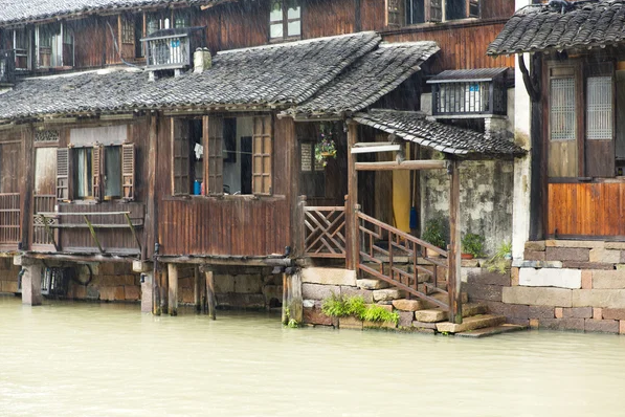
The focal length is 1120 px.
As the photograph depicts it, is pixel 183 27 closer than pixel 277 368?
No

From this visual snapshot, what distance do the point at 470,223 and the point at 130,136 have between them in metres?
7.20

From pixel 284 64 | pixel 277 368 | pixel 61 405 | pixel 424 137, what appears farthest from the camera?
pixel 284 64

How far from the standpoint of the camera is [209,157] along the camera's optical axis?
69.4ft

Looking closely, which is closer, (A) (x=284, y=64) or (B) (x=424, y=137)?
(B) (x=424, y=137)

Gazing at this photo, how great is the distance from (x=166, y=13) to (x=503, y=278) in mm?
10167

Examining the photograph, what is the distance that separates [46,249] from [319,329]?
24.4 feet

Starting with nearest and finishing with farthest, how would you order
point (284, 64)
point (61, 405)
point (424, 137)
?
point (61, 405)
point (424, 137)
point (284, 64)

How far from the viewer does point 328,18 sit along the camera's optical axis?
22.9 meters

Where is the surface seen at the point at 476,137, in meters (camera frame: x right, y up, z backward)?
(2.88, 1.24, -19.58)

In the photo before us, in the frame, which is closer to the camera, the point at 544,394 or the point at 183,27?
the point at 544,394

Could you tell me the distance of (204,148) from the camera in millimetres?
21173

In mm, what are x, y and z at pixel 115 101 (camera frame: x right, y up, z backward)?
(-3925, 2140, -22314)

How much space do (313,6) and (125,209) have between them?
5668mm

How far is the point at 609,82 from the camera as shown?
1847 centimetres

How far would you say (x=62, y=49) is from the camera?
26.6 metres

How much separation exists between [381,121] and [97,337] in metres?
6.11

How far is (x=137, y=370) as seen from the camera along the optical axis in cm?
1562

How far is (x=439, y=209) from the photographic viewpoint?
21.1 meters

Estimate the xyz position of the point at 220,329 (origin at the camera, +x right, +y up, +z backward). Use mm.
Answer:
(-1656, -2174, -20110)

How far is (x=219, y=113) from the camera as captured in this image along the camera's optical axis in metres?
21.1

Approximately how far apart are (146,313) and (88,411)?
31.3 ft

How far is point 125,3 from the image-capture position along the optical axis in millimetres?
24924
